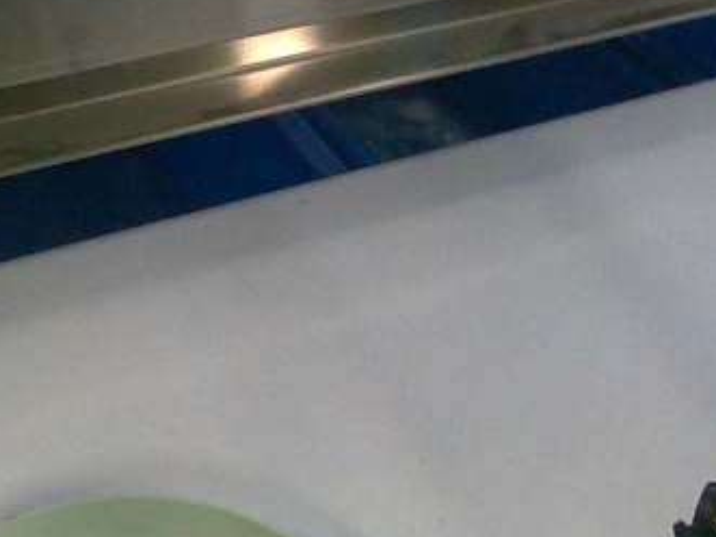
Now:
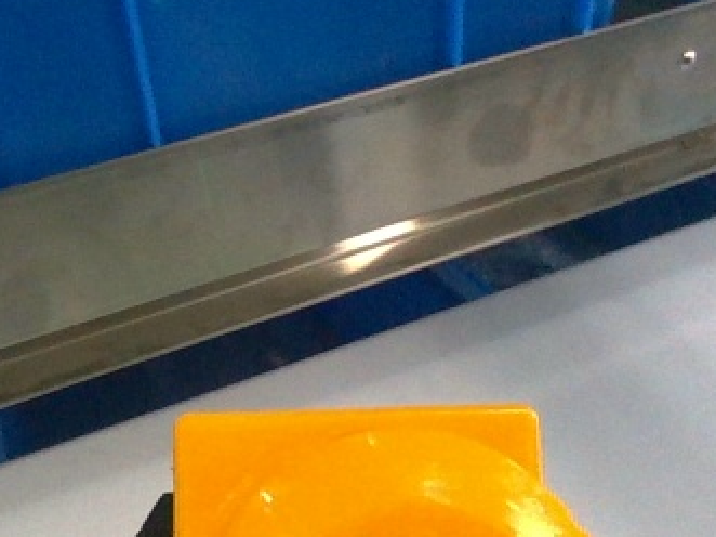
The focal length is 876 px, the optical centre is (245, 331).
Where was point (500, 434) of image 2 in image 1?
moved
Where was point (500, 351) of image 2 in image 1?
[353, 249]
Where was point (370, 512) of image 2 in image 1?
moved
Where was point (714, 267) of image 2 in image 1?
[638, 161]
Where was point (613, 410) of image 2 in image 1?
[485, 337]
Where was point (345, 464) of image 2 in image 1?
moved
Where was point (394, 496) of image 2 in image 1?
moved
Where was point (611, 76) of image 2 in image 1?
out of view
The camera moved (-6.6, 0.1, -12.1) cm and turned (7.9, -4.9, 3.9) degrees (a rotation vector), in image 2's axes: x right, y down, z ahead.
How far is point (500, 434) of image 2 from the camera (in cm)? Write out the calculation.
Match in image 1: it moved, so can't triangulate
Depth by eye ≈ 7.7 cm
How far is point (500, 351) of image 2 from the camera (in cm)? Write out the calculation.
Match in image 1: (353, 249)
Lens distortion: small
With the camera's turn undone = (353, 249) rotated by (-7.9, 4.9, -3.9) degrees = (428, 360)
Disparity in x = 428 − 500 = -72 px
Pixels from centre = 428 − 245 = 183 px
Depth = (focal length × move right − pixels from centre × move ahead) / disparity = (876 × (-6.6) − 183 × (-12.1)) / (-72) = (-5781.6 − (-2214.3)) / (-72) = -3567.3 / (-72) = 49.5 cm
